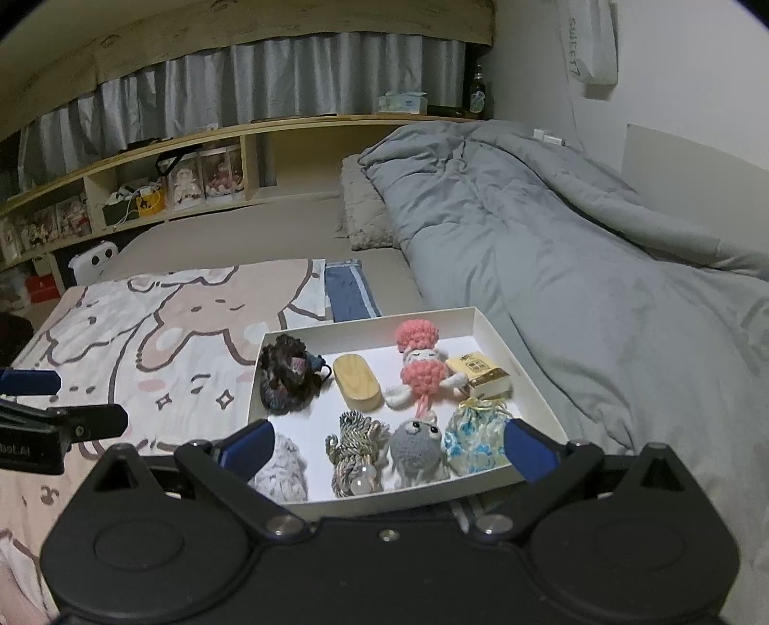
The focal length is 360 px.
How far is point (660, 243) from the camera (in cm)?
50.8
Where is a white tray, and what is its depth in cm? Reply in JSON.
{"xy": [465, 331], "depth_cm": 55.0}
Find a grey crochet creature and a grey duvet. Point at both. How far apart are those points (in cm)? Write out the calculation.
Grey crochet creature: pixel (415, 443), depth: about 33.2 cm
Grey duvet: pixel (637, 319), depth: about 35.6 cm
Gap across the image: about 29.6 cm
Depth gap = 35.6 - 33.2 = 2.4 cm
Straight-line distance = sqrt(gap across the image^2 + depth gap^2) = sqrt(29.6^2 + 2.4^2) = 29.7 cm
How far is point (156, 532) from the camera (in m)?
0.045
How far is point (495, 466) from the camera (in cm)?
33.2
